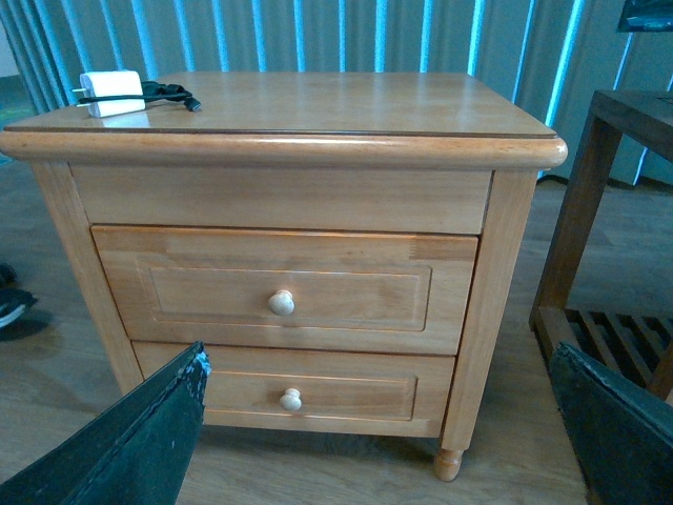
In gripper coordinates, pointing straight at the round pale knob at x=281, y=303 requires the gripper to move down.
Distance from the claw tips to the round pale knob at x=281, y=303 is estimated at 316 millimeters.
